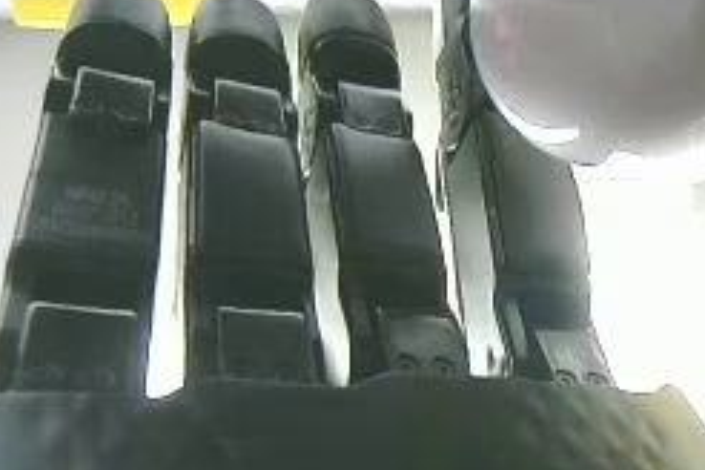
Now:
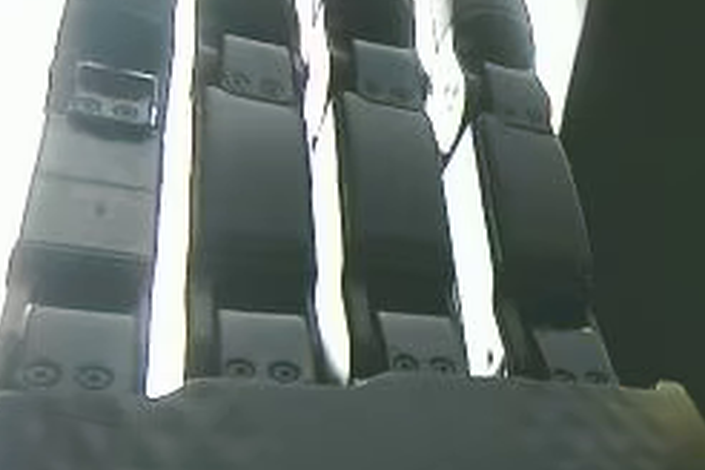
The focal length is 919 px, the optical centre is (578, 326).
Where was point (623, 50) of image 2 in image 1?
out of view
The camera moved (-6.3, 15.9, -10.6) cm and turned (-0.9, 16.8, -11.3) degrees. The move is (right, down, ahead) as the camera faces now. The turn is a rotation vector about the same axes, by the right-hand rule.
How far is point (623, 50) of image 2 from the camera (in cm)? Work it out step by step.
In image 1: out of view, so can't triangulate
Depth by eye: about 68.2 cm
